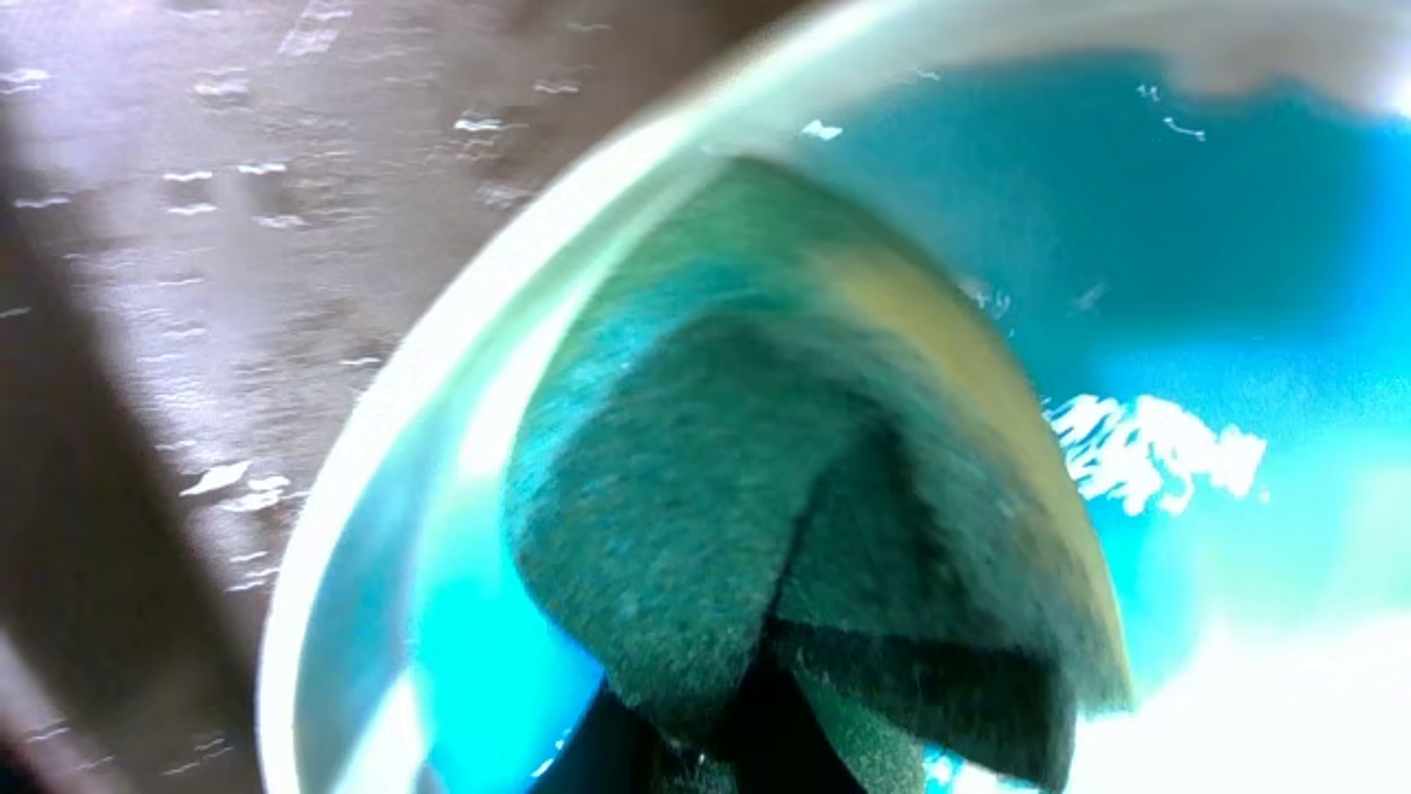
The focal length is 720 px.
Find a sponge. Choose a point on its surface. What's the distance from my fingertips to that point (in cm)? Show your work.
Where the fingertips would meet: pixel (698, 652), depth ≈ 9.5 cm
Sponge: pixel (796, 517), depth ≈ 7.8 cm
Ahead = object depth - fingertip depth = 7.8 - 9.5 = -1.7 cm
Right of the fingertips ≈ 1.1 cm
Down from the fingertips ≈ -2.1 cm
Total distance = √(ahead² + right² + down²) = √((-1.7)² + 1.1² + (-2.1)²) = 2.9 cm
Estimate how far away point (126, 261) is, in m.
0.062
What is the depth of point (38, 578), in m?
0.077
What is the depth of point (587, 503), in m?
0.075
